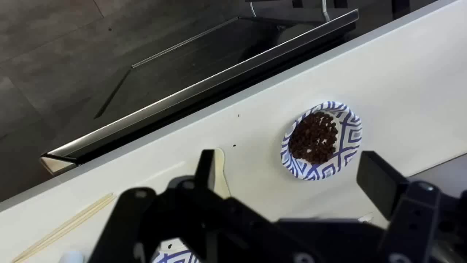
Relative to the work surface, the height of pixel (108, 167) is 0.0 centimetres.
